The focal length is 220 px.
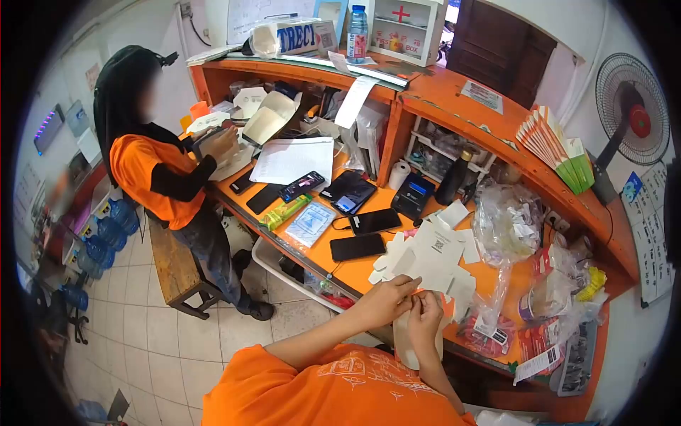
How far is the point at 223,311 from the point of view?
48.20 inches

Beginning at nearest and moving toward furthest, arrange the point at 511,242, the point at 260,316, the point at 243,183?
the point at 511,242, the point at 243,183, the point at 260,316

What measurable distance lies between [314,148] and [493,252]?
0.749 m

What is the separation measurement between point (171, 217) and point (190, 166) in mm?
205

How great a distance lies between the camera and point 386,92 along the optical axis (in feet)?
1.634

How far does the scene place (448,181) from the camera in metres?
0.716

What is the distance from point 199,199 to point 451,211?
0.943 m

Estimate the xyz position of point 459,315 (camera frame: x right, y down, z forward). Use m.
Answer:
(0.319, 0.291, 0.519)

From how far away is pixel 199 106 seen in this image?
938 millimetres

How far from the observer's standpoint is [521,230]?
0.505 meters

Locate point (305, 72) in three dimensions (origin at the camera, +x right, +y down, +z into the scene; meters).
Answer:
(-0.135, -0.444, 0.575)

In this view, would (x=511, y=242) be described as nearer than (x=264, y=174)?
Yes

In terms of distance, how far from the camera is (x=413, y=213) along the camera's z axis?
28.69 inches

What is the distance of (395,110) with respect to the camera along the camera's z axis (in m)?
0.545

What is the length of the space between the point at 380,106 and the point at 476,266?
2.095 ft

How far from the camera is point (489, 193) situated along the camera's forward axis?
631mm

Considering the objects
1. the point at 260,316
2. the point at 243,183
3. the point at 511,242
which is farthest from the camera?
the point at 260,316

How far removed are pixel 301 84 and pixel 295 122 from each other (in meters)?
0.202

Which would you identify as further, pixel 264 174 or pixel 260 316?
pixel 260 316

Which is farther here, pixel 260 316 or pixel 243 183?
pixel 260 316

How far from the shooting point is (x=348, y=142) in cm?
74.0

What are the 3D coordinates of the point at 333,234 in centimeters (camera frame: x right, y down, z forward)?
(-4.4, 6.4, 67.3)

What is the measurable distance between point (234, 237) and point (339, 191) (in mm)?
1115
